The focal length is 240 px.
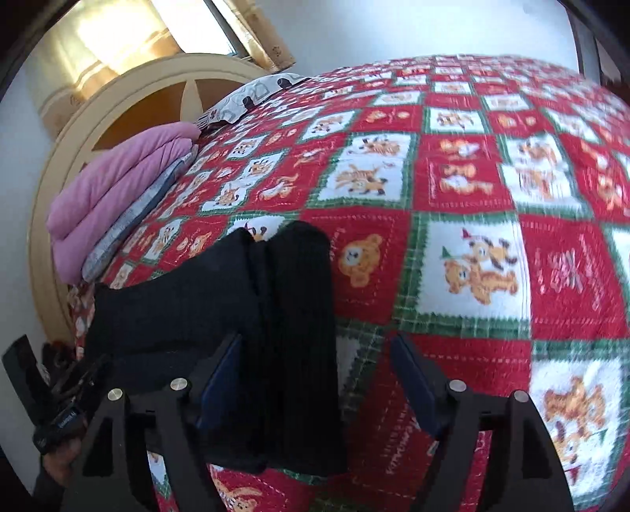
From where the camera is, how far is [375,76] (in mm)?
517

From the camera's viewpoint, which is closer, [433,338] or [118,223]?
[433,338]

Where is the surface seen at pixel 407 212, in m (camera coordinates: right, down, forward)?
(0.068, -0.044, 0.169)

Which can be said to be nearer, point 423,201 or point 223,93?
point 423,201

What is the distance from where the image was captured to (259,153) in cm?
37.1

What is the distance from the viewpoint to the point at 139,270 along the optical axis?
11.73 inches

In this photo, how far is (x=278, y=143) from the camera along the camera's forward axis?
36.8 centimetres

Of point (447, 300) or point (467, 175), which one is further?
point (467, 175)

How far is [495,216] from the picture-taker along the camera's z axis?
137 mm

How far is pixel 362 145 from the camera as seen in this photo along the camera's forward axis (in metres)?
0.25

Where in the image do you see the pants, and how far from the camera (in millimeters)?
(244, 315), 114 millimeters

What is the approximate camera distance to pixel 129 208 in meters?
0.47

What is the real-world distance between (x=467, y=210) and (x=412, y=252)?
5.9cm

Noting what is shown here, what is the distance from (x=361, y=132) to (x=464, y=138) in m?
0.13

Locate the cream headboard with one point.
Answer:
(130, 102)

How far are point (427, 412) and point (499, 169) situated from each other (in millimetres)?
214

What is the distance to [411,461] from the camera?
0.254ft

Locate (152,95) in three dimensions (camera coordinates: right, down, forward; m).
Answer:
(-0.739, -0.789, 0.674)

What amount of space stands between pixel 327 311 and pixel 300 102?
65.0 centimetres
